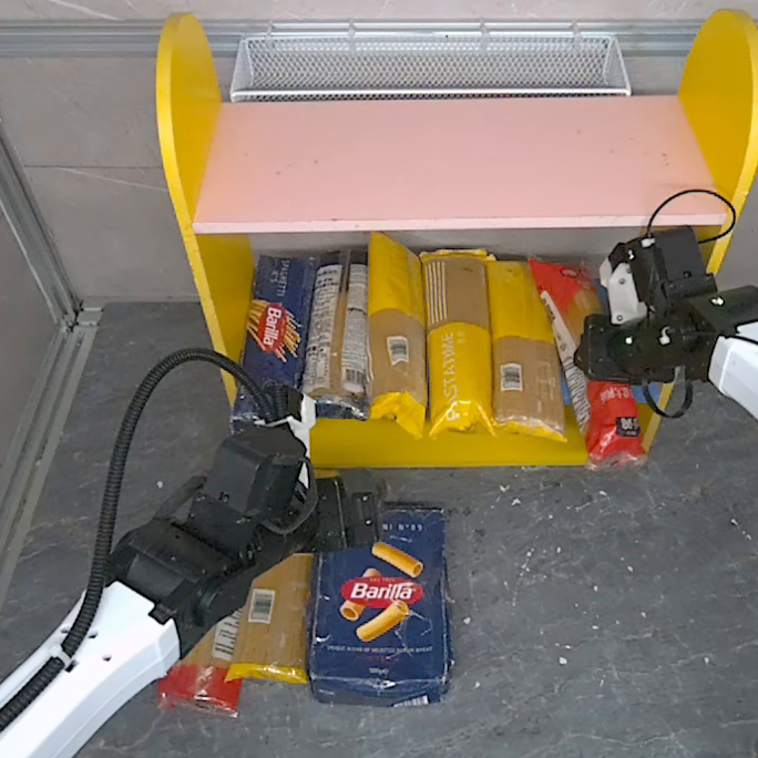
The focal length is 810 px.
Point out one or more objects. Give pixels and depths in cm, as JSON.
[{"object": "yellow Pastatime spaghetti bag", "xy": [459, 285], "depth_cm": 102.3}]
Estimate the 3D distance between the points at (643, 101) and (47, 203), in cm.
80.9
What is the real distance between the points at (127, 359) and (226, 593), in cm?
69.9
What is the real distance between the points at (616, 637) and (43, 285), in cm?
94.2
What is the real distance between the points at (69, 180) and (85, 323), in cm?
23.3
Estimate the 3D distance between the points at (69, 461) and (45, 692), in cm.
64.5
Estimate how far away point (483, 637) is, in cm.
90.3
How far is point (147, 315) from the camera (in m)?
1.214
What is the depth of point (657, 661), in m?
0.886
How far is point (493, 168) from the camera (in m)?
0.787
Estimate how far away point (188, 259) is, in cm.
76.3
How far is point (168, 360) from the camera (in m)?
0.588
